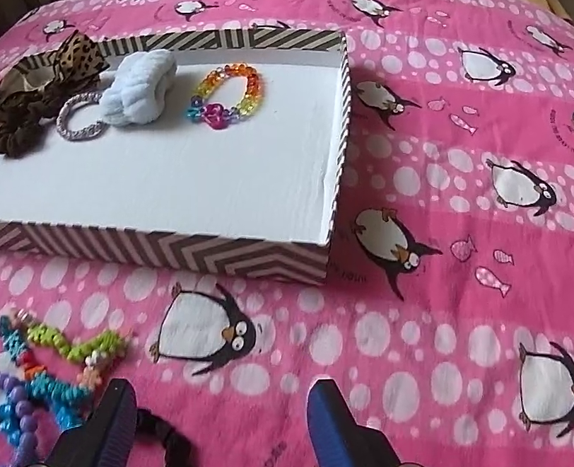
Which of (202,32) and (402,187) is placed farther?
(202,32)

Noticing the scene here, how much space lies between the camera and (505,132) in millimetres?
307

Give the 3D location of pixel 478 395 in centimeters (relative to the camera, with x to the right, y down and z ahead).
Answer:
(9.6, 7.5, 18.9)

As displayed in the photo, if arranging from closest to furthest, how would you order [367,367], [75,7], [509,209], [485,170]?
[367,367]
[509,209]
[485,170]
[75,7]

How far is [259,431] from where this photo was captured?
18.3 centimetres

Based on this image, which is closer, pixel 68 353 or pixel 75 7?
pixel 68 353

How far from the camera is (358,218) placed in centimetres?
26.0

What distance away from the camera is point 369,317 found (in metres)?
0.22

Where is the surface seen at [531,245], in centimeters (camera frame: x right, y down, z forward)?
(15.5, 0.4, 24.4)

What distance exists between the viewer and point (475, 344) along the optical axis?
20.6 cm

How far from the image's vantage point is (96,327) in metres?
0.22

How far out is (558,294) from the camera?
222mm

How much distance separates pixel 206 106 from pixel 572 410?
31.4cm

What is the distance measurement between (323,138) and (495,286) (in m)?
0.15

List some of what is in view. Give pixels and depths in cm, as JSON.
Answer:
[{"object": "pink penguin blanket", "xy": [458, 218], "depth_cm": 25.8}, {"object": "black scrunchie", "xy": [173, 462], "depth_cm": 17.0}]

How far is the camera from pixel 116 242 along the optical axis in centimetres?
22.1

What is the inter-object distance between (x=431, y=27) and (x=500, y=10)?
0.10 metres

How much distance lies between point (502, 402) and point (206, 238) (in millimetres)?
168
